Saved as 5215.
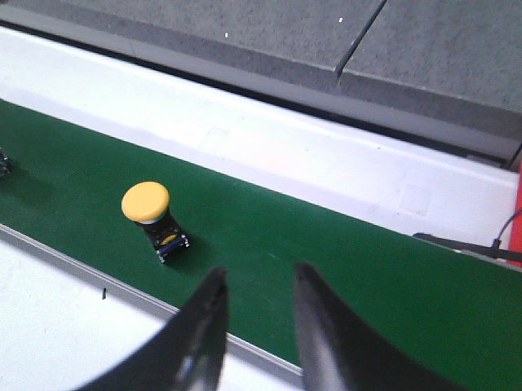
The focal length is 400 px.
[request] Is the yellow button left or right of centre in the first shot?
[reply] Left
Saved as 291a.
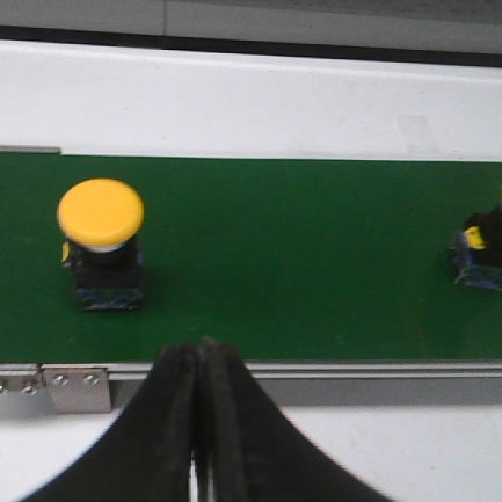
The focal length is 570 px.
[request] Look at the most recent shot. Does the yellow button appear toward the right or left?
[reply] Left
